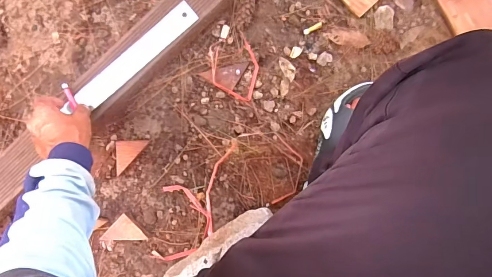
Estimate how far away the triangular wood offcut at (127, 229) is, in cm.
58.5
